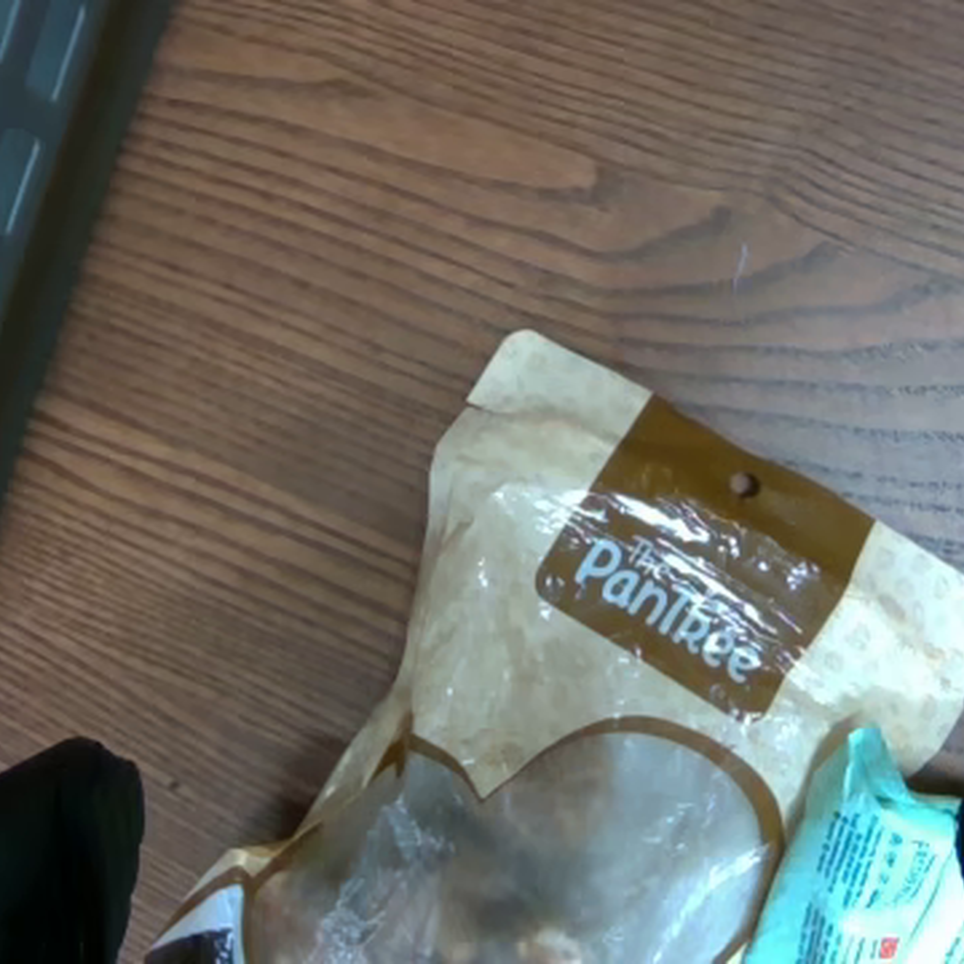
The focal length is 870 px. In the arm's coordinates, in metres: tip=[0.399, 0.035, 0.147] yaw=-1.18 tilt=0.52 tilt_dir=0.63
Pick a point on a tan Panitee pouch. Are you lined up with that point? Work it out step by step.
Tan Panitee pouch: pixel (678, 617)
Going straight down, the gripper lands at: (603, 638)
Gap right in the image ~ 0.019 m
Gap up in the image ~ 0.005 m
Image right, in the arm's axes = (cos(yaw), sin(yaw)) = (cos(-1.18), sin(-1.18)) = (0.381, -0.925)
Image up, in the arm's axes = (-sin(yaw), cos(yaw)) = (0.925, 0.381)
Move = gap right * image right + gap up * image up = 0.019 * (0.381, -0.925) + 0.005 * (0.925, 0.381) = (0.012, -0.016) m
Target = tip + move = (0.399, 0.035) + (0.012, -0.016) = (0.411, 0.019) m
Length of the move = sqrt(0.012**2 + (-0.016)**2) = 0.02000 m
Lined up (within 0.02 m)? 0.02000 >= 0.02, so no
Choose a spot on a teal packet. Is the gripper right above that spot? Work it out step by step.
Teal packet: pixel (868, 901)
Going straight down, the gripper lands at: (603, 638)
Gap right in the image ~ 0.064 m
Gap up in the image ~ -0.060 m
Image right, in the arm's axes = (cos(yaw), sin(yaw)) = (cos(-1.18), sin(-1.18)) = (0.381, -0.925)
Image up, in the arm's axes = (-sin(yaw), cos(yaw)) = (0.925, 0.381)
Move = gap right * image right + gap up * image up = 0.064 * (0.381, -0.925) + (-0.060) * (0.925, 0.381) = (-0.031, -0.082) m
Target = tip + move = (0.399, 0.035) + (-0.031, -0.082) = (0.368, -0.047) m
Length of the move = sqrt((-0.031)**2 + (-0.082)**2) = 0.088 m
Lined up (within 0.02 m)? 0.088 >= 0.02, so no
